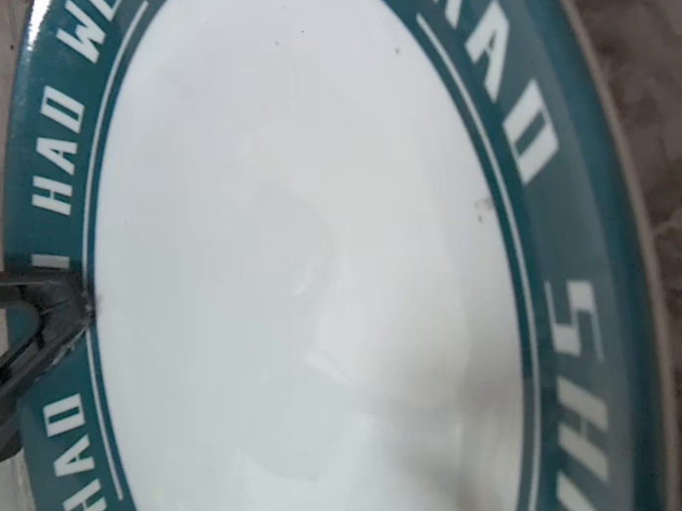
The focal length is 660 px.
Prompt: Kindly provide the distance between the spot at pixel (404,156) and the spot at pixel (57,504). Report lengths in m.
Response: Estimated: 0.159 m.

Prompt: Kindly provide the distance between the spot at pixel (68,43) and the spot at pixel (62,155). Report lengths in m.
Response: Estimated: 0.032 m.

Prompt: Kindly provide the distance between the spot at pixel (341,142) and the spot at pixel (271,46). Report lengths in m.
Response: Estimated: 0.027 m.

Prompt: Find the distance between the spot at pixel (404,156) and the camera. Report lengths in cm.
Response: Approximately 10.9 cm.

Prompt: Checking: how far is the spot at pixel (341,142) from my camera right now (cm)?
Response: 12.3 cm.

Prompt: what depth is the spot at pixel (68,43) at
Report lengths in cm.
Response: Roughly 18.6 cm.

